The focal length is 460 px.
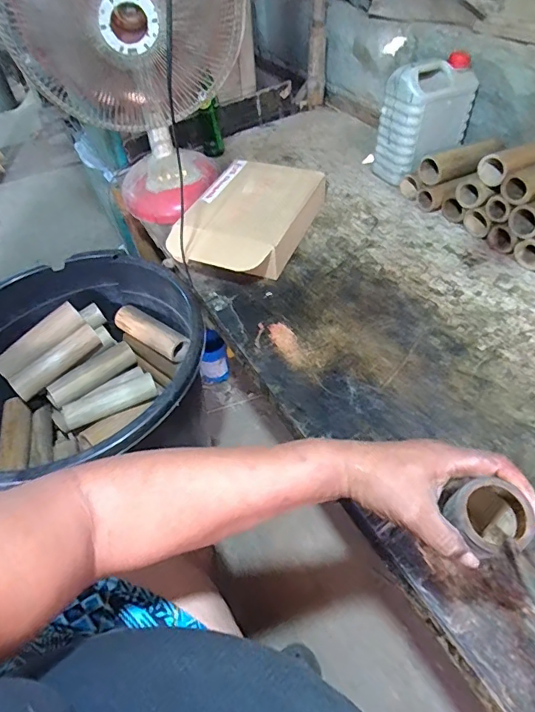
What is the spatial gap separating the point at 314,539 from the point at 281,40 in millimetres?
1518

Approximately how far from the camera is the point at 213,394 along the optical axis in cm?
133.9

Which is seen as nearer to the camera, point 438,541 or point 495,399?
point 438,541

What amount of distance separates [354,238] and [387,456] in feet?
1.888

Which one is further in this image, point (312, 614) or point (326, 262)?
point (312, 614)

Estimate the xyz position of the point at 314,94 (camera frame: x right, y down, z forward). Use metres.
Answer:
(0.134, -0.747, 1.245)

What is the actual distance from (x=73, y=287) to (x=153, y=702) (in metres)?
0.813

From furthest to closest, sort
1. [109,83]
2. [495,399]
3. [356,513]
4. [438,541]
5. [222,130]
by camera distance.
[222,130], [109,83], [495,399], [356,513], [438,541]

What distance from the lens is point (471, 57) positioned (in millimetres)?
912

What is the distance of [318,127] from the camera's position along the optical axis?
1.243 metres

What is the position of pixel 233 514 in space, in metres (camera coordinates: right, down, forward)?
(-0.028, 0.126, 0.393)

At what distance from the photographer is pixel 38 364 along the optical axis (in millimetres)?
889

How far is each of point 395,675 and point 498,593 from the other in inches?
20.45

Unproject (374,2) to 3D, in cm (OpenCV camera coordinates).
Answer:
(25.8, -85.3, 103.4)

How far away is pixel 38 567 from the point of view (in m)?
0.302

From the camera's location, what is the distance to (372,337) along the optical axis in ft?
2.359

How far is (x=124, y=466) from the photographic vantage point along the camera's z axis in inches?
15.28

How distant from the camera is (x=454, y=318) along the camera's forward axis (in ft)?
2.428

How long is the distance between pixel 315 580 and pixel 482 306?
0.639m

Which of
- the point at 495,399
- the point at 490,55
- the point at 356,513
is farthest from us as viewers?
the point at 490,55

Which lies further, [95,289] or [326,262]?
[95,289]

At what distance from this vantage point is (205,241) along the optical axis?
799 millimetres

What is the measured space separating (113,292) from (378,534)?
0.711 m
